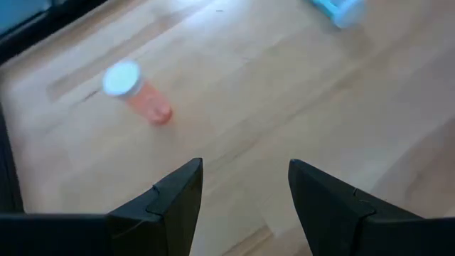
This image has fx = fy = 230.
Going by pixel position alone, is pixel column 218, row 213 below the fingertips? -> yes
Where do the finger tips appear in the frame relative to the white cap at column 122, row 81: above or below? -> below
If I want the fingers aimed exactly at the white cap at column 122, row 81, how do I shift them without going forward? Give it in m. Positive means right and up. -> [-0.080, 0.034]
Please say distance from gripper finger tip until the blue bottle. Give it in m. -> 0.166
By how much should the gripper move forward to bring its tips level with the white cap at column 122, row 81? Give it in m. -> 0.056
